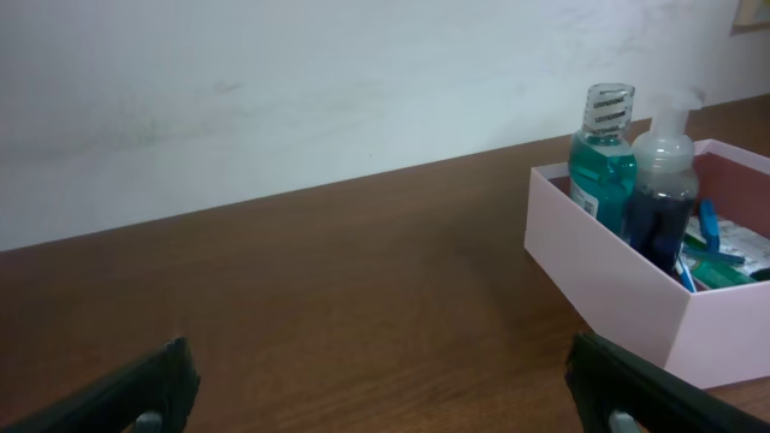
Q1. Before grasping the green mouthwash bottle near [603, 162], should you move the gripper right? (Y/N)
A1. Y

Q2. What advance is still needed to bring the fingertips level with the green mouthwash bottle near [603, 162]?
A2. 8.3 in

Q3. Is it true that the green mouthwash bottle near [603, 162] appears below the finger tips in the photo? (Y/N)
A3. N

